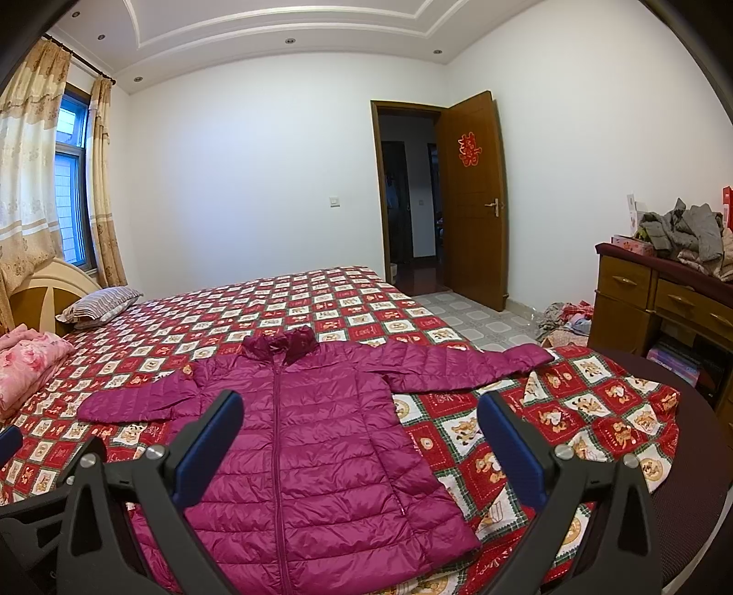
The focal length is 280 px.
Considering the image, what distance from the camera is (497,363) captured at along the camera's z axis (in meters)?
0.51

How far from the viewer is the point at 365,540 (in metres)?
0.23

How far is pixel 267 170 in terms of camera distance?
2.18m

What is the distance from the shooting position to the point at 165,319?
1100mm

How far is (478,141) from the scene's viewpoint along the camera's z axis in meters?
2.02

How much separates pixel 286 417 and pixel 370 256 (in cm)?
238.0

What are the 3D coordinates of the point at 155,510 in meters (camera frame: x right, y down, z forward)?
(-0.051, 0.050, 0.043)

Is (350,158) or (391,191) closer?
(350,158)

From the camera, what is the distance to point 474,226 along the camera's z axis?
96.75 inches

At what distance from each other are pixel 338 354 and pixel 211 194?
2.24 m

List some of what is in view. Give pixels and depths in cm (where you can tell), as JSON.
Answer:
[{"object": "open door", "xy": [472, 197], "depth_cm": 235.5}, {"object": "wooden dresser", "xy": [664, 298]}, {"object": "floor", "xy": [504, 323], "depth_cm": 209.6}]

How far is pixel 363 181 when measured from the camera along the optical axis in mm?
2443

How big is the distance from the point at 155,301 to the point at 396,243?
360.9cm

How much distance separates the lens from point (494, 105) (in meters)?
1.73

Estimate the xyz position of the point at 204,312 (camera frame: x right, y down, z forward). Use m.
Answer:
(-0.672, 0.002, 1.116)

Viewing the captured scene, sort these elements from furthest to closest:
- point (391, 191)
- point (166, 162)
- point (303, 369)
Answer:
point (391, 191) > point (166, 162) > point (303, 369)

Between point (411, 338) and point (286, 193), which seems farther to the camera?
point (286, 193)

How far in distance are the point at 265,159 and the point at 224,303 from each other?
1622mm
